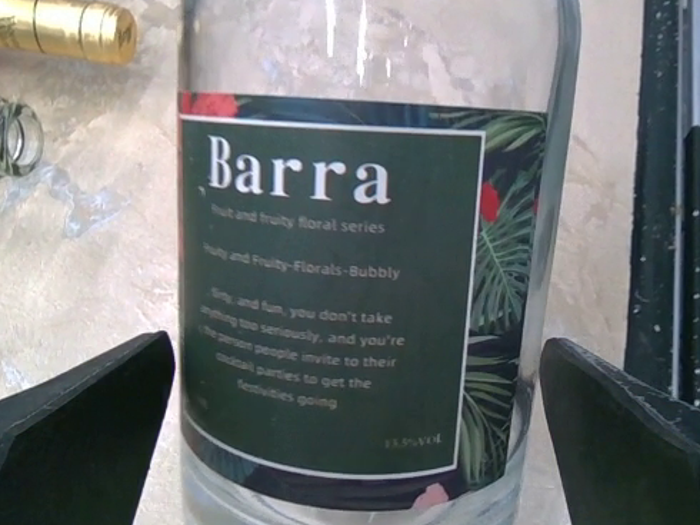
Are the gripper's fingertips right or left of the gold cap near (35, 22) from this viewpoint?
Right
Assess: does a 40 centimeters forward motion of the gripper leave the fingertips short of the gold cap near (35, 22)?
No
